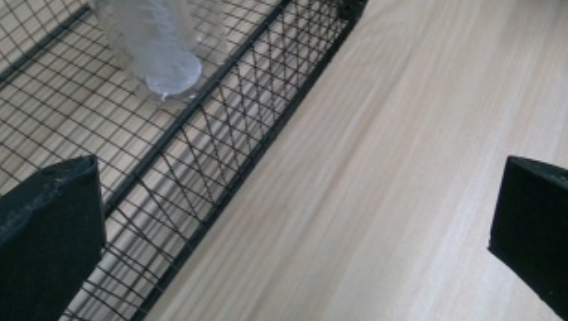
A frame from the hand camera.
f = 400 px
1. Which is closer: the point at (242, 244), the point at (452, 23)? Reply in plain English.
Between the point at (452, 23) and the point at (242, 244), the nearer to the camera turns out to be the point at (242, 244).
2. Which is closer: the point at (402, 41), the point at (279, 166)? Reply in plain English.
Between the point at (279, 166) and the point at (402, 41), the nearer to the camera turns out to be the point at (279, 166).
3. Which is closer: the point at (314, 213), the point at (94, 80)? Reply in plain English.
Between the point at (94, 80) and the point at (314, 213), the nearer to the camera turns out to be the point at (314, 213).
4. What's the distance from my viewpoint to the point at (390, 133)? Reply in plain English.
The depth of the point at (390, 133) is 0.278 metres.
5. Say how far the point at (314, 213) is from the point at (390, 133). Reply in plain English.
The direct distance between the point at (314, 213) and the point at (390, 133) works out to 0.079 metres.
